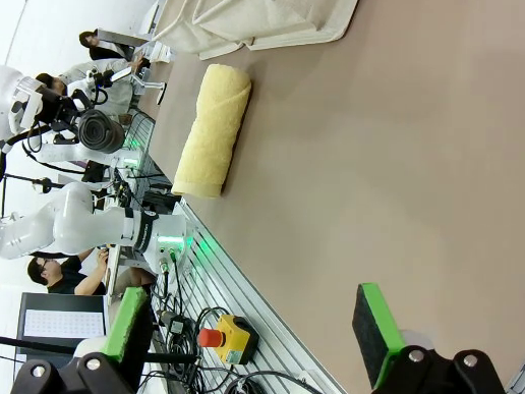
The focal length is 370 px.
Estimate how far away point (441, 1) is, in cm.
28.2
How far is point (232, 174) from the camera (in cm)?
58.2
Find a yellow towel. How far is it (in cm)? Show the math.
Position in the image: (210, 131)
Edge pixels: (195, 197), (232, 68)
Size in the image = √((232 - 195)² + (197 - 68)²) = 134 px
Real size ≈ 21.1 cm
Distance from the camera = focal length × real size / size in the image = 370 × 21.1 / 134 = 58.3 cm
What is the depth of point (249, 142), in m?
0.56
